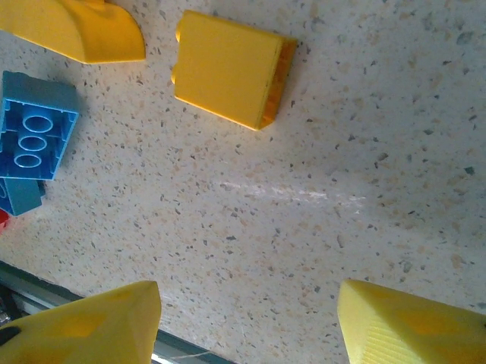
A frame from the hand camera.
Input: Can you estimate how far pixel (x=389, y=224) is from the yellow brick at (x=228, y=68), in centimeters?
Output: I get 8.3 cm.
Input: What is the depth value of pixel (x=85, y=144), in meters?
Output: 0.178 m.
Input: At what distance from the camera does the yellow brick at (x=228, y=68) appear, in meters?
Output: That's 0.102 m.
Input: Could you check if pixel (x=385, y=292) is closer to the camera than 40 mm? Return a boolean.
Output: false
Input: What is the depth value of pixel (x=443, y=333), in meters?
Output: 0.062 m.
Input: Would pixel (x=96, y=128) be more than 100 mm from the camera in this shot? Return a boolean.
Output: true
